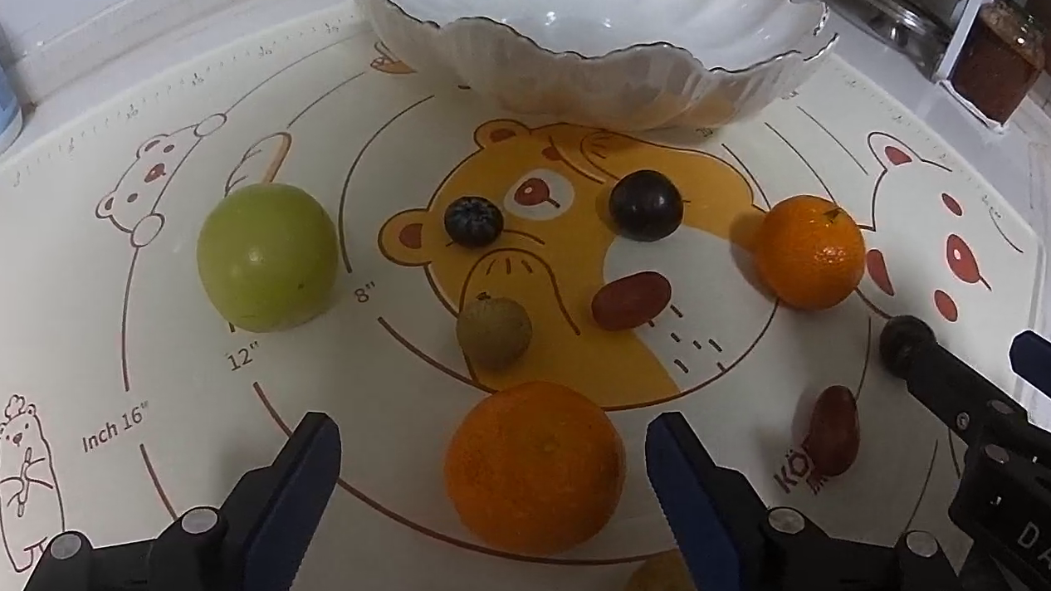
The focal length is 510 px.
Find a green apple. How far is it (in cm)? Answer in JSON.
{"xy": [268, 256], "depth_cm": 14.0}
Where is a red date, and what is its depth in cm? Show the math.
Position in the image: (631, 300)
Opposite edges: (620, 278), (642, 325)
Span in the image = √((642 − 620)² + (325 − 278)²) = 52 px
Physical span ≈ 1.8 cm
Depth = focal length × physical span / span in the image = 510 × 1.8 / 52 = 17.7 cm
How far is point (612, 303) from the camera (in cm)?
16.7
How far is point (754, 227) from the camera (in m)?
0.21
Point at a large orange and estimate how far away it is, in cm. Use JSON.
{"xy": [534, 466], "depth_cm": 11.3}
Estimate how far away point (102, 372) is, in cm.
15.3
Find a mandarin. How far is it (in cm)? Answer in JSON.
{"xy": [812, 251], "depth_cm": 16.1}
